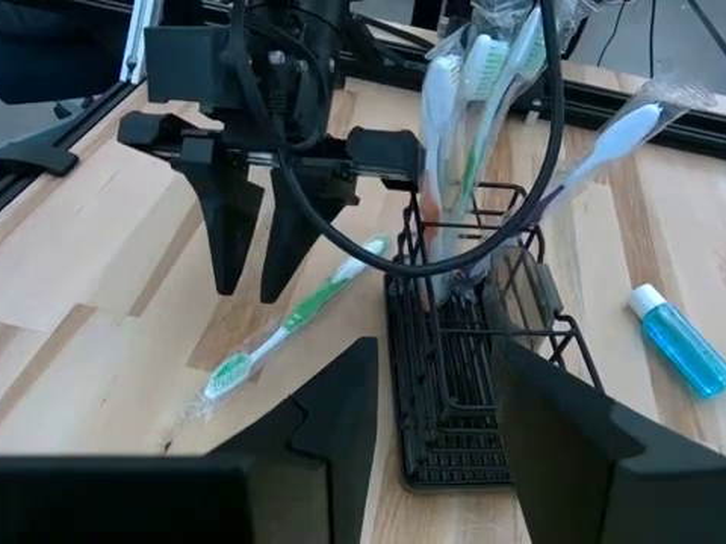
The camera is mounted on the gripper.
Q: Scanning the camera image from right to left, does the toothbrush @ (235, 369) show up later than the gripper?
A: yes
Q: Does the left side of the frame lie nearer to the toothbrush @ (235, 369) than the right side does?
A: yes
